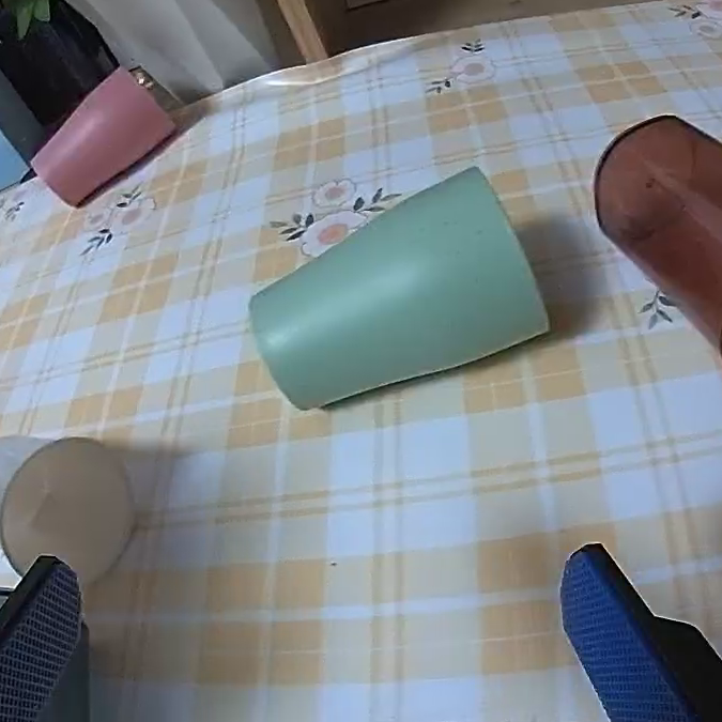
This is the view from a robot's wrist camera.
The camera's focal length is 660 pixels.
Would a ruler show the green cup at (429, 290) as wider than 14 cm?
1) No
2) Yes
1) No
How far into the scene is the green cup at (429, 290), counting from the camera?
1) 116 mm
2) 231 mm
2) 231 mm
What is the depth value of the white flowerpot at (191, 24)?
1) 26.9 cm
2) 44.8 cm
2) 44.8 cm
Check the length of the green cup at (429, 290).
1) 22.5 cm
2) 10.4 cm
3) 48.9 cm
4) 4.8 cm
2) 10.4 cm
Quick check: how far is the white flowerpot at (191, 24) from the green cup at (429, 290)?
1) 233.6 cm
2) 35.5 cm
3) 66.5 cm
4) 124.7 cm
2) 35.5 cm
